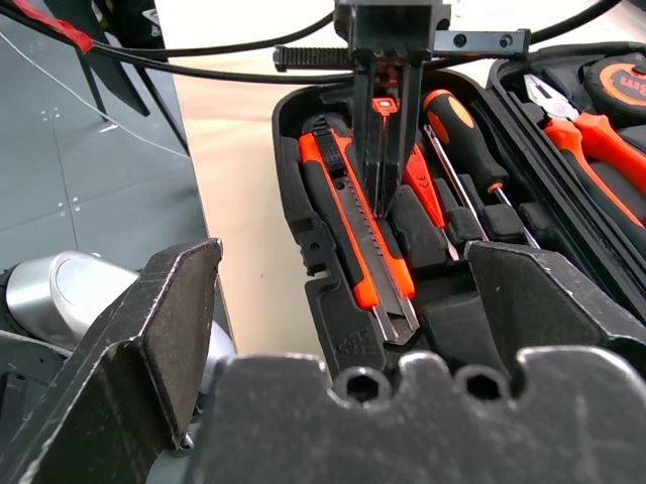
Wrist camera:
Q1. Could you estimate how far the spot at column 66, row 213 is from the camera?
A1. The camera sees the spot at column 66, row 213 at a depth of 128.8 centimetres.

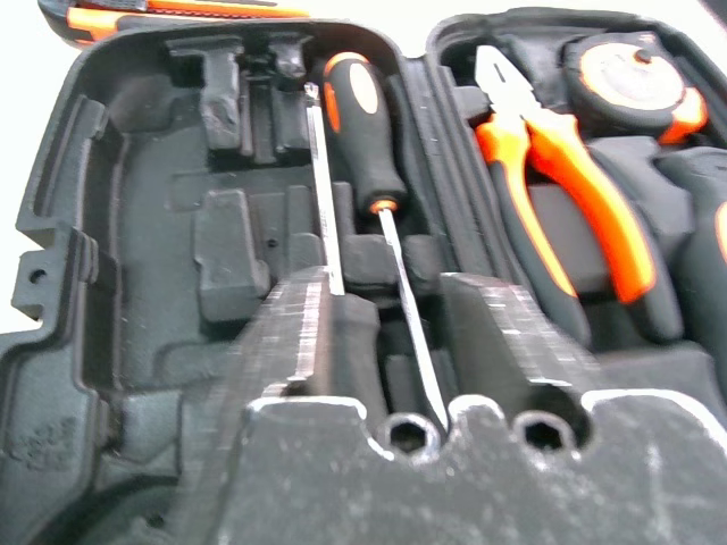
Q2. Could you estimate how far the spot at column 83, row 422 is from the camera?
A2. The camera sees the spot at column 83, row 422 at a depth of 12.1 centimetres.

